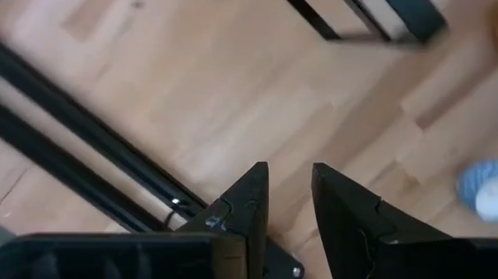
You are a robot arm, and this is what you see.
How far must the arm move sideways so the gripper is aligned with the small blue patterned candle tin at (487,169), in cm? 22.2cm right.
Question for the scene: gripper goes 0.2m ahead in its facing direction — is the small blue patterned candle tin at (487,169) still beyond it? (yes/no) No.
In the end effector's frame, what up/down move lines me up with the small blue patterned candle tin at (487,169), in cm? 8.4cm down.
